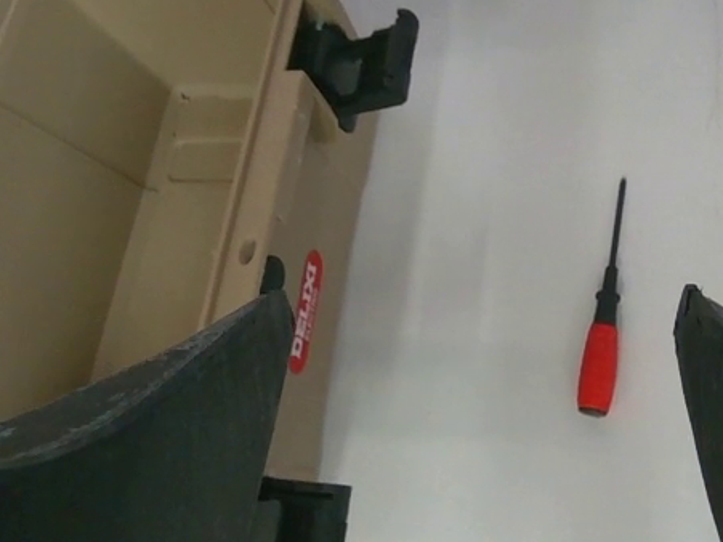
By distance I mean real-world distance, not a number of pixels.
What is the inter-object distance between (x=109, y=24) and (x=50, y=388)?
268 millimetres

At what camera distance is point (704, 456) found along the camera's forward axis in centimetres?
12.1

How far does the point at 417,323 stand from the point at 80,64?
30.8cm

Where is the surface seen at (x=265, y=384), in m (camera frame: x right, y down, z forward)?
(-0.017, 0.021, 0.137)

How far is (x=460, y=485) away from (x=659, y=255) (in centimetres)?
19.9

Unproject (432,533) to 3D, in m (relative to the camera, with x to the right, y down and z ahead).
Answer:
(0.046, 0.165, 0.444)

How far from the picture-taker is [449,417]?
0.461 m

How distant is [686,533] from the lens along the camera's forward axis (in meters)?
0.386

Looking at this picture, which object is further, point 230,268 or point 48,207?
point 48,207

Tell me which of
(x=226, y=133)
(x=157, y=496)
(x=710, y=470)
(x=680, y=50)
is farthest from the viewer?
(x=226, y=133)

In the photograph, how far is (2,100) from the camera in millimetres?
485

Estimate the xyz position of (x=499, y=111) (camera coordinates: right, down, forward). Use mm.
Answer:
(106, -123, 517)

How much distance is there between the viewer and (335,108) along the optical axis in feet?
1.346

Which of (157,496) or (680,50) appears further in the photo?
(680,50)

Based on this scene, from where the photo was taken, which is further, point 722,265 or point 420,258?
point 420,258

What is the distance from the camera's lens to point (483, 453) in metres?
0.446

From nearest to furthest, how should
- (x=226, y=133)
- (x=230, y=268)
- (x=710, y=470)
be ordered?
(x=710, y=470)
(x=230, y=268)
(x=226, y=133)

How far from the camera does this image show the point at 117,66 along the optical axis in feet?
1.863

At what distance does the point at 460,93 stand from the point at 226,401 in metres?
0.456

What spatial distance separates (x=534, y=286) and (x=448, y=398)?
0.096 m

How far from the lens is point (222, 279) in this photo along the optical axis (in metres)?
0.350

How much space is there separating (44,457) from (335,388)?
426 mm

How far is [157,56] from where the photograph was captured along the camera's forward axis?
0.581 m
